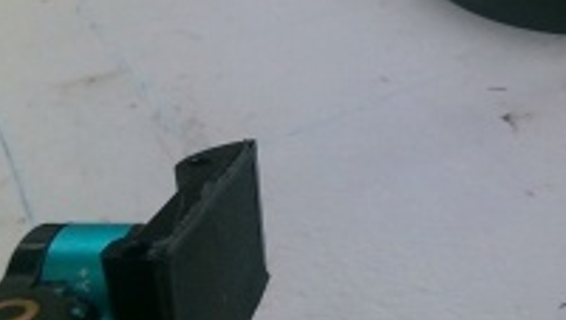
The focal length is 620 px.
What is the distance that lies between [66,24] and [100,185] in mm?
129

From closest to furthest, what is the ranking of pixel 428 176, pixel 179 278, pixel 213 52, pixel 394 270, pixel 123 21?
pixel 179 278 → pixel 394 270 → pixel 428 176 → pixel 213 52 → pixel 123 21

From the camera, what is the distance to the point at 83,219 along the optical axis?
21.8 cm

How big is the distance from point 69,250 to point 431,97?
0.633 ft

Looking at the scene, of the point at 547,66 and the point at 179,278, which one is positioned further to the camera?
the point at 547,66

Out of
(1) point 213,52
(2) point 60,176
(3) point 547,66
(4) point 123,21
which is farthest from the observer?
(4) point 123,21

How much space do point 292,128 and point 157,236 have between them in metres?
0.17

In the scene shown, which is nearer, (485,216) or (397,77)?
(485,216)

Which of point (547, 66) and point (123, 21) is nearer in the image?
point (547, 66)

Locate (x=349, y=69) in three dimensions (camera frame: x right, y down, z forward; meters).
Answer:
(0.030, -0.040, 0.275)

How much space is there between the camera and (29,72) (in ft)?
0.97

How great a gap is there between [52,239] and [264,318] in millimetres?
98

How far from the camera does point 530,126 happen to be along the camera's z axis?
0.23 metres

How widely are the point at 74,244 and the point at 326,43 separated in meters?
0.22

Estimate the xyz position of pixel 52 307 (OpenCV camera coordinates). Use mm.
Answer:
(-25, 17, 75)

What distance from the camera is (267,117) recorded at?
252mm

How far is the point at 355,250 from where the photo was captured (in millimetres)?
194

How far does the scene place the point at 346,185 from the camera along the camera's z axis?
217mm

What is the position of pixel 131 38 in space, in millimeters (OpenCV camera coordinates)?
(-70, -58, 312)

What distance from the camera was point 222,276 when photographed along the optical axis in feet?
0.30

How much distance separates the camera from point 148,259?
2.97 inches

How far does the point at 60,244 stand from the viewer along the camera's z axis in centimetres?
8.8
